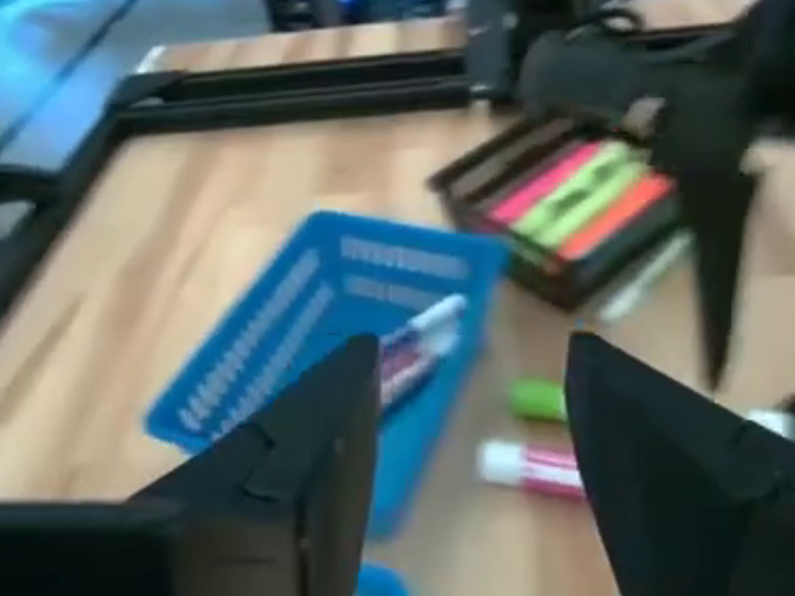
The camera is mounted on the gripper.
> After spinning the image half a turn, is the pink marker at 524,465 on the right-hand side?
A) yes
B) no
B
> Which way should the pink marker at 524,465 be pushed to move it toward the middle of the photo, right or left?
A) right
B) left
B
